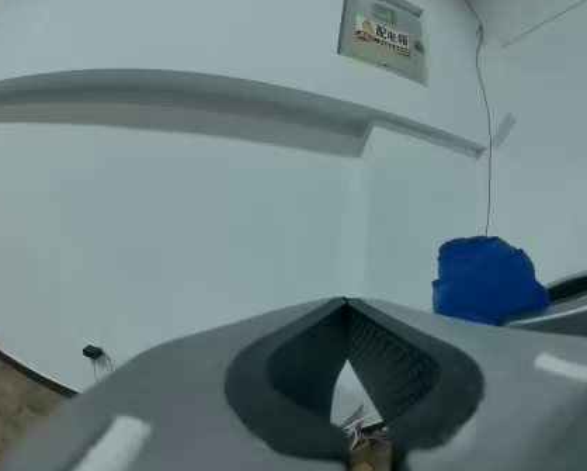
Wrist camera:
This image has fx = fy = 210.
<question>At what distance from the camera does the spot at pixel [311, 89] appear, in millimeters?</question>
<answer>605 mm.</answer>
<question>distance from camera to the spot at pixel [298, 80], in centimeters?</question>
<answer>59.5 cm.</answer>
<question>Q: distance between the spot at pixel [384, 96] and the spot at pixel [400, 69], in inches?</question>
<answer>9.7 in.</answer>
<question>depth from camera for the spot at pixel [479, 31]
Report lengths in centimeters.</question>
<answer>61.6 cm.</answer>
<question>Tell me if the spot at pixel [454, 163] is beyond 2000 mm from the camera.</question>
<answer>Nope.</answer>
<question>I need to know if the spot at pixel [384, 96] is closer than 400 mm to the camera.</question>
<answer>Nope.</answer>
